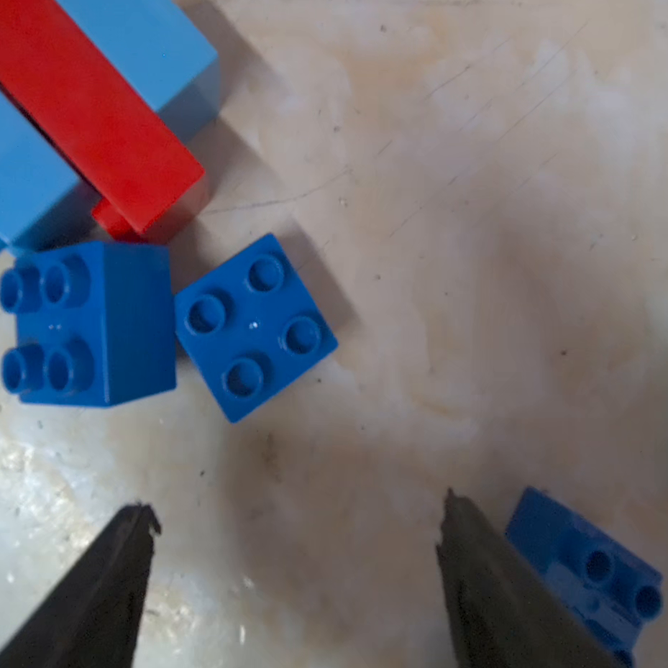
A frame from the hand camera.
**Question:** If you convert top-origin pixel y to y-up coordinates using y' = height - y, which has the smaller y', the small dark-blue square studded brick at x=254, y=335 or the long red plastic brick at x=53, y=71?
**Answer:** The small dark-blue square studded brick

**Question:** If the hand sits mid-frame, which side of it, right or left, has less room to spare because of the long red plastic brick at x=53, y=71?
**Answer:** Left

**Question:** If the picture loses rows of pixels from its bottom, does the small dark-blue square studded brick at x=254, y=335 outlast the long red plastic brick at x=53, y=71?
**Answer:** No

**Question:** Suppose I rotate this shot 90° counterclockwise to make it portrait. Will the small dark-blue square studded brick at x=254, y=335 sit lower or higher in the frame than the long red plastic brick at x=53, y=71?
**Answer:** Higher

